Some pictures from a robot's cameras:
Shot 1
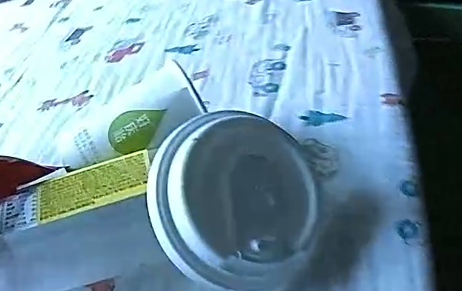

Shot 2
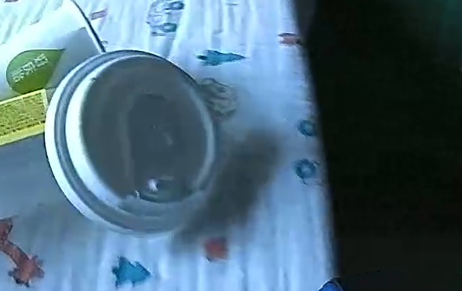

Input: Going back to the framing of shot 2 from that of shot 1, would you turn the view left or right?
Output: Right.
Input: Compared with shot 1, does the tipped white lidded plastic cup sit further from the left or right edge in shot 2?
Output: Right.
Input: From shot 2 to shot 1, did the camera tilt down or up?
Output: Up.
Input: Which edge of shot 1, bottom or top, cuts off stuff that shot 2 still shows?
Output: Bottom.
